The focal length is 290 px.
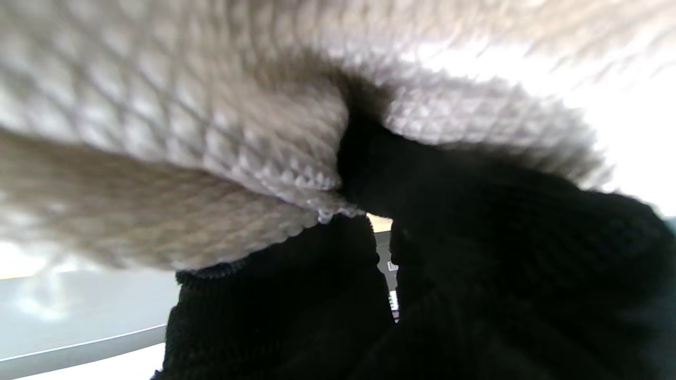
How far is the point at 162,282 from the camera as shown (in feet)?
1.51

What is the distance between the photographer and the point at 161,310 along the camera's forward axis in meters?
0.45

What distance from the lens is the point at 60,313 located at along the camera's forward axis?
0.41 m

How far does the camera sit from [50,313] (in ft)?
1.34

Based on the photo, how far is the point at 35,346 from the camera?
1.309 ft

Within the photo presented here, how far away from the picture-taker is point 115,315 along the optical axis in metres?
0.43
